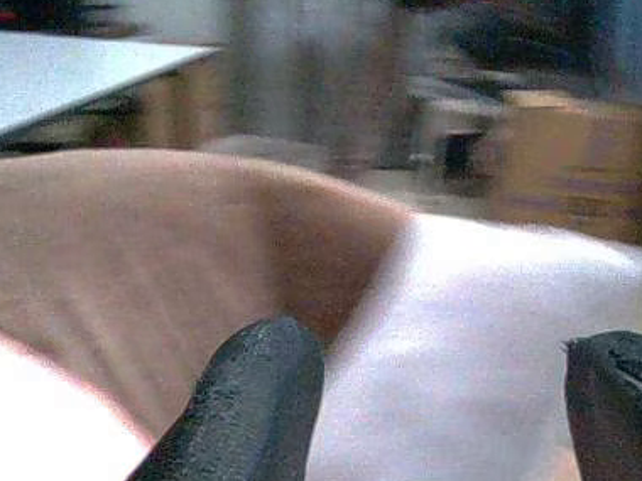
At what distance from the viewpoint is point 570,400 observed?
0.330 ft

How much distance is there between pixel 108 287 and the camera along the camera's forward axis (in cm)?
60.7

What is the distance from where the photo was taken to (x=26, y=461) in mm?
301

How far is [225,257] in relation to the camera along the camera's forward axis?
72.4cm

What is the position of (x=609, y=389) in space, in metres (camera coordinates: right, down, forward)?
(0.035, 0.018, 0.081)

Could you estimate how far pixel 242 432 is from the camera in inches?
2.70

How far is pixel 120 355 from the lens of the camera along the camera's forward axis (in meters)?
0.59

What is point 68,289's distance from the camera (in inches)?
22.66

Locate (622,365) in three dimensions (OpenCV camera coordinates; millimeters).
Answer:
(37, 15, 80)

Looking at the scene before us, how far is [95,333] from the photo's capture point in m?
0.58

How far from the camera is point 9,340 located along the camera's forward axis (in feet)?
1.69

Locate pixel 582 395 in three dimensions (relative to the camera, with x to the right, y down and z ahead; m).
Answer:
(0.036, 0.021, 0.092)
